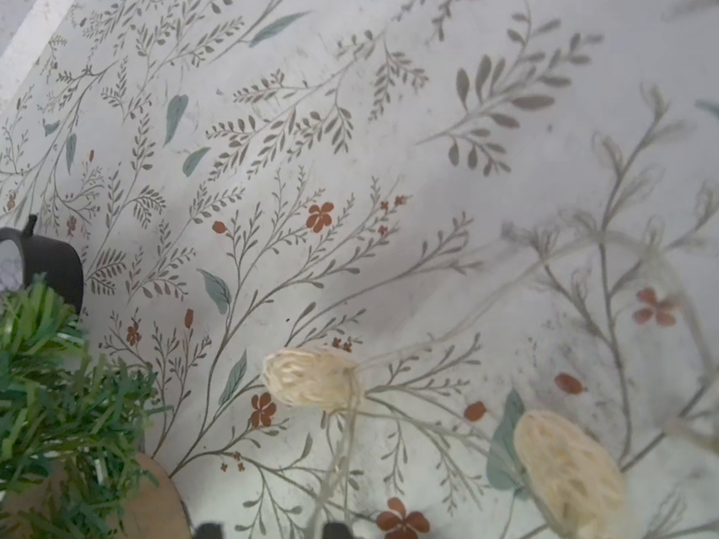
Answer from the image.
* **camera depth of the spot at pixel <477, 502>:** 6.5 in
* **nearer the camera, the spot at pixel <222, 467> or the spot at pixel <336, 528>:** the spot at pixel <336, 528>
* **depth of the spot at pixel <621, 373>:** 6.3 in
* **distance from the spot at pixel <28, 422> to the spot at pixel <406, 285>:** 5.7 in
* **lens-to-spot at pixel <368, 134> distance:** 8.4 in
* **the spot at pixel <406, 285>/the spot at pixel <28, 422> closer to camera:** the spot at pixel <28, 422>
